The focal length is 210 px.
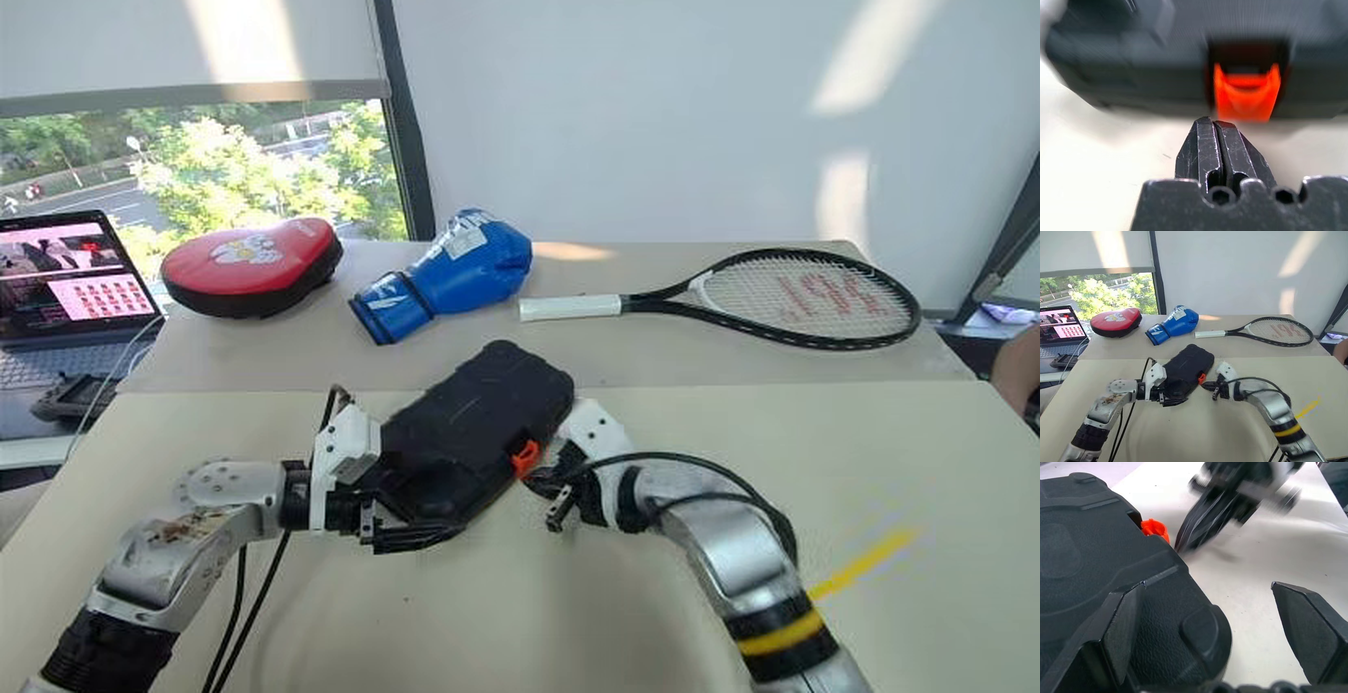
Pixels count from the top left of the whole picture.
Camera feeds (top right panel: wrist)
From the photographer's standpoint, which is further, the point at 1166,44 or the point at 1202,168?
the point at 1166,44

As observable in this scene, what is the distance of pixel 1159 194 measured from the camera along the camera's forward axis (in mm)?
50

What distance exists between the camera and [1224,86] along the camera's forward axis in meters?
0.087

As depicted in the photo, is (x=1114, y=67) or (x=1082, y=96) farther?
(x=1082, y=96)

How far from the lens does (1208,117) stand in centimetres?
9.5

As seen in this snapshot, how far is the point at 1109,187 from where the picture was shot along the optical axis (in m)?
0.118

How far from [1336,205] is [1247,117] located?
0.057 metres

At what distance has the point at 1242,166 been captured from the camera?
62 millimetres

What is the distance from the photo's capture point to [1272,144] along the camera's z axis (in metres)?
0.107

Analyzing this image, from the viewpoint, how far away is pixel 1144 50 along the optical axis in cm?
9.6

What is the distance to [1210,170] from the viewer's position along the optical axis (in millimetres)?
60

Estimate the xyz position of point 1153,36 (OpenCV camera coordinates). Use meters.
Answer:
(-0.019, -0.037, 0.098)

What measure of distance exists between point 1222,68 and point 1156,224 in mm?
67

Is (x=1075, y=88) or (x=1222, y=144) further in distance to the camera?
(x=1075, y=88)

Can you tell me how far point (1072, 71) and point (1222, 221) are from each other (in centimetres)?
10.8

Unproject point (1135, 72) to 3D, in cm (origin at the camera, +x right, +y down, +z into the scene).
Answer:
(-2.8, -2.1, 10.1)

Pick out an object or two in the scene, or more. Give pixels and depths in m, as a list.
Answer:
- orange latch (1245, 96): 0.087 m

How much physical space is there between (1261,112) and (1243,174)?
45mm
